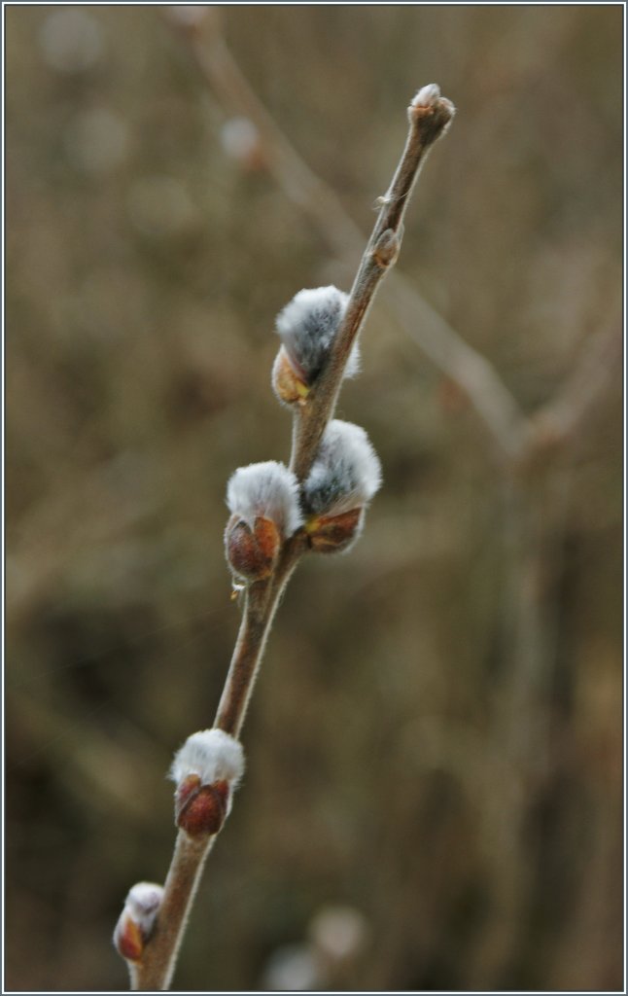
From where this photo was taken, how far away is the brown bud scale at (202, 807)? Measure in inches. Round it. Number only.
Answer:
6
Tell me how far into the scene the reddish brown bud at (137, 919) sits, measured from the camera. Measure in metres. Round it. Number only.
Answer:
0.17
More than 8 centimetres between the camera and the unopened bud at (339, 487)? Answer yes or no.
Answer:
yes
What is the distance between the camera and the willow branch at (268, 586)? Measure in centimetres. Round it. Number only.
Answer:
17
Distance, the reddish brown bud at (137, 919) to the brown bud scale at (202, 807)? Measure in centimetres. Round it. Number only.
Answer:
2
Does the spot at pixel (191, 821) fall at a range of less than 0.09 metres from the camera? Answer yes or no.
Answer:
no
